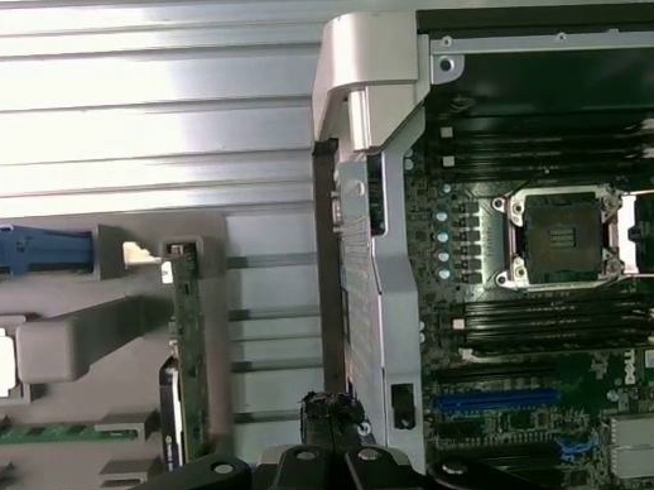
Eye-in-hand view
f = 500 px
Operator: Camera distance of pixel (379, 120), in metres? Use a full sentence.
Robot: From the lens, pixel (379, 120) is about 0.216 metres away.
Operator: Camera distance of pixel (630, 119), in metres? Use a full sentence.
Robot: From the lens, pixel (630, 119) is about 0.372 metres away.
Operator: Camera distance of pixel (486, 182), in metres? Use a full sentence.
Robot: From the lens, pixel (486, 182) is about 0.368 metres away.
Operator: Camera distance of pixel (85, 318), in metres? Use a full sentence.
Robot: From the lens, pixel (85, 318) is about 0.245 metres away.
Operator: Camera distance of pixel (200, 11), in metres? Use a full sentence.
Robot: From the lens, pixel (200, 11) is about 0.374 metres away.
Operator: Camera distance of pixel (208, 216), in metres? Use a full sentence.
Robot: From the lens, pixel (208, 216) is about 0.369 metres away.
